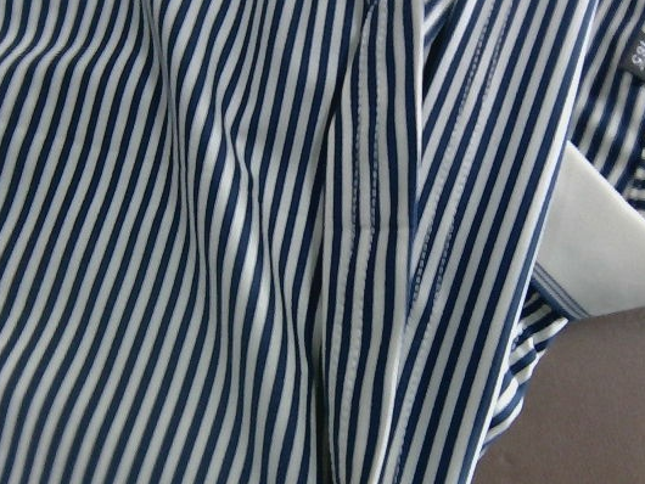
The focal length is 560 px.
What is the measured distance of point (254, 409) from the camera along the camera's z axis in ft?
0.538

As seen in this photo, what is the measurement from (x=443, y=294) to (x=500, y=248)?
2.2 cm

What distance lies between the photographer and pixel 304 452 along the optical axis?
16.1 centimetres

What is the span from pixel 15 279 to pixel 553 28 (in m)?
0.189

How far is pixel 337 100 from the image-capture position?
17.7cm

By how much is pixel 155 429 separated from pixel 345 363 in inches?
2.38

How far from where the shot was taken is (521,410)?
0.593 feet

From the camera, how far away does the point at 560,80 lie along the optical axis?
17.6 centimetres

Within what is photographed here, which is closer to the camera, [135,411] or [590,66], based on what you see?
[135,411]

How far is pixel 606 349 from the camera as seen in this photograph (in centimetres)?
18.4

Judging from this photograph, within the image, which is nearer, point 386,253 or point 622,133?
point 386,253

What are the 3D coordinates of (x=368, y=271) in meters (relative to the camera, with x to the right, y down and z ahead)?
(0.013, 0.009, 0.161)

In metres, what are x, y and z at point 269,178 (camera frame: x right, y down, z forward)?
(-0.017, -0.020, 0.177)

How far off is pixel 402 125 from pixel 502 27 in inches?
2.00

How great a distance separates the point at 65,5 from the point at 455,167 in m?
0.146

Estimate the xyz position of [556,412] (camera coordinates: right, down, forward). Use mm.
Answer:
(74, 54, 181)

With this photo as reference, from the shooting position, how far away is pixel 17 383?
0.548ft

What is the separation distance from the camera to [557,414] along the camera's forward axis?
181 mm

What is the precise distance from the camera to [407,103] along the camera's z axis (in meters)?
0.166

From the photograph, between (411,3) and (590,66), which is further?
(590,66)

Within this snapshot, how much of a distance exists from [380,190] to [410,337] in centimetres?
4.4
